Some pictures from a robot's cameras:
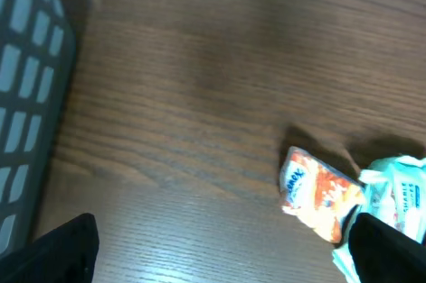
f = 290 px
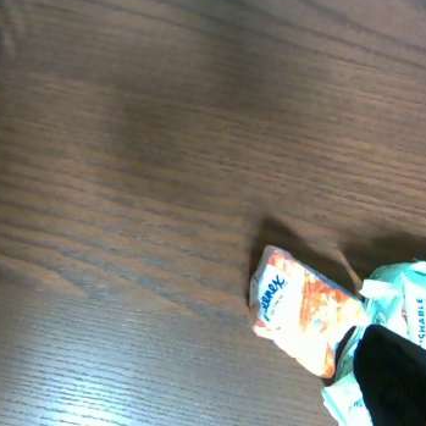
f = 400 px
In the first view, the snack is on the right.
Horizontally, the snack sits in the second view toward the right.
